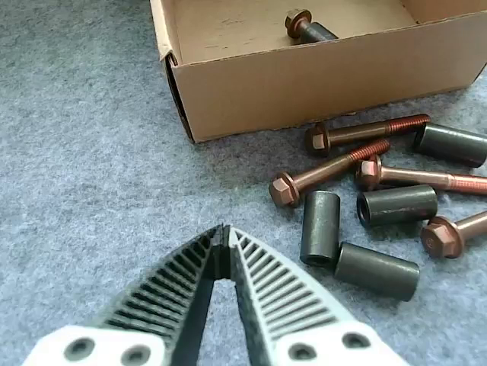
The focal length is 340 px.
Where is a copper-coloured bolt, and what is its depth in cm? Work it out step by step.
Location: (320, 139)
Edges: (305, 141), (413, 131)
Size in pixels = √((413 - 305)² + (141 - 131)²) = 108 px
Actual size ≈ 6.1 cm
Depth = focal length · actual size / size in pixels = 340 · 6.1 / 108 = 19.2 cm
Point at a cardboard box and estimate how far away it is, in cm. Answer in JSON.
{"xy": [239, 78], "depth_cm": 15.8}
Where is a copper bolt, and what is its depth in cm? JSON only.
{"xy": [284, 190], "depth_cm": 16.7}
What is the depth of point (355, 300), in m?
0.153
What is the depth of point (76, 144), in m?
0.205
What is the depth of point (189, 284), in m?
0.096
